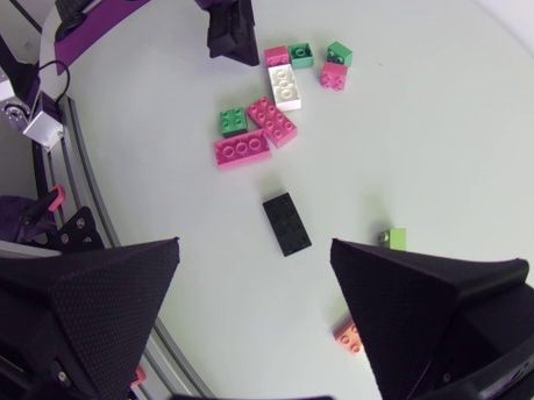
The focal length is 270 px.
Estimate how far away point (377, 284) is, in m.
0.075
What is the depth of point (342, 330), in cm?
23.8
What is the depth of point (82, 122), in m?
0.405
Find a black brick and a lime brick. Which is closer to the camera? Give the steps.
Black brick: at (287, 223), depth ≈ 27.5 cm
Lime brick: at (394, 236), depth ≈ 23.9 cm
Compare the depths: 23.9 < 27.5
Closer to the camera: lime brick
